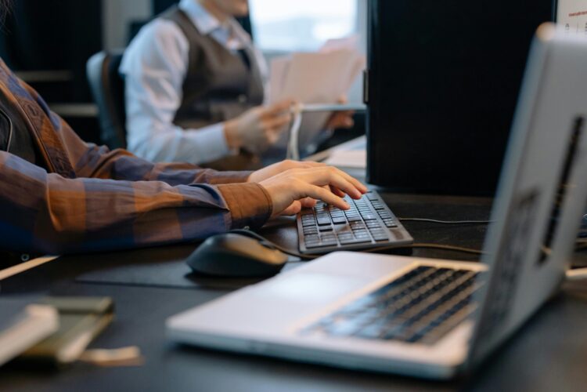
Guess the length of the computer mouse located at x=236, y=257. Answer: around 10.4 centimetres
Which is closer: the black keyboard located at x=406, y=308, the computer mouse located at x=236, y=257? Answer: The black keyboard is nearer.
